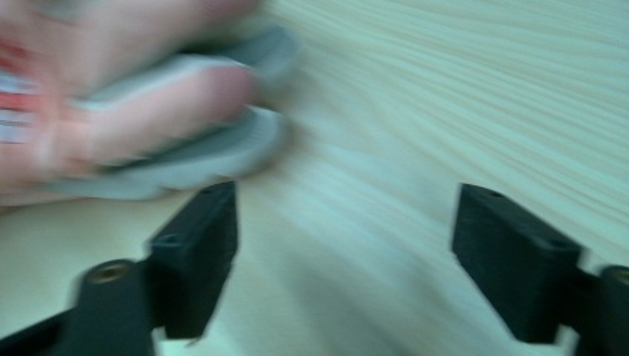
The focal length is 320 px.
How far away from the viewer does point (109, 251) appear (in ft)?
0.448

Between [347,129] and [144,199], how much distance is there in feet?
0.329

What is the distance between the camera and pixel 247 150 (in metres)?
0.140

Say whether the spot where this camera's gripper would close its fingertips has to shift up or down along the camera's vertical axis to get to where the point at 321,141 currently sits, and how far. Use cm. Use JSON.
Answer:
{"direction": "up", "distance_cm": 2.4}

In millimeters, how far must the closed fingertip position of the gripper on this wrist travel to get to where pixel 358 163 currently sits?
39

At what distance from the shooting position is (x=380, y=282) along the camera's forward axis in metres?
0.121

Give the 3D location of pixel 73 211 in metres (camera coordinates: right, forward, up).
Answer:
(-0.111, 0.147, -0.016)

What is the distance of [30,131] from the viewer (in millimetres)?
125

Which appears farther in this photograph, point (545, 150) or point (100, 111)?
point (545, 150)

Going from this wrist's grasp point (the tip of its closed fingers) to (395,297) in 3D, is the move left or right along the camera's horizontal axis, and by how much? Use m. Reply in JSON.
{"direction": "right", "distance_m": 0.021}

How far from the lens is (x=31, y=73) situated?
12.3 centimetres

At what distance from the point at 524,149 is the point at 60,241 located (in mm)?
211

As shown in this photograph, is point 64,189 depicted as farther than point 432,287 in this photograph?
Yes

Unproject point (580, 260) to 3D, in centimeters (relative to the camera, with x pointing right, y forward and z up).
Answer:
(5.2, 6.2, -1.6)

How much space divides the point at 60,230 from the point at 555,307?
18.1 cm

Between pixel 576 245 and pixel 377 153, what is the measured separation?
0.304 ft

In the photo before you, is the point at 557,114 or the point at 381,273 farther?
the point at 557,114

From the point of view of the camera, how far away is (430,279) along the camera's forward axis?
0.395ft

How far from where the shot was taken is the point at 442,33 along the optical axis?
187mm

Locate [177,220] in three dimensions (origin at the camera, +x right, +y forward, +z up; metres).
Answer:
(-0.031, 0.073, -0.010)

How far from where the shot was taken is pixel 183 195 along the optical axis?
147 millimetres

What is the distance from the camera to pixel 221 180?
5.74 inches

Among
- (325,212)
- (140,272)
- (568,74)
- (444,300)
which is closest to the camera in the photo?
(140,272)

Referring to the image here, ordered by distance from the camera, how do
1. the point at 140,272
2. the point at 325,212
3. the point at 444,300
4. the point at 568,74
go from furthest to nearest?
the point at 568,74, the point at 325,212, the point at 444,300, the point at 140,272

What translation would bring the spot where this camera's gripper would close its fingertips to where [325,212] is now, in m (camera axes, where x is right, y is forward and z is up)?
(-0.004, 0.025, -0.008)

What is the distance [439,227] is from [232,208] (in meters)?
0.084

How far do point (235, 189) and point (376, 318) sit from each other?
69 millimetres
